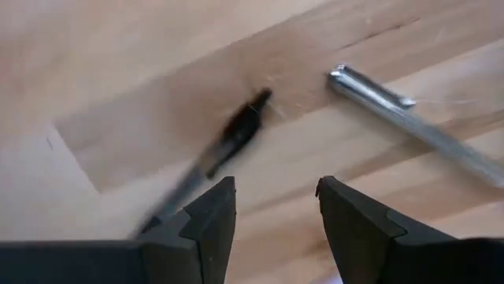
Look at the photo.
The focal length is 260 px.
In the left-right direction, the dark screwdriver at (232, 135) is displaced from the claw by 2 cm to the left.
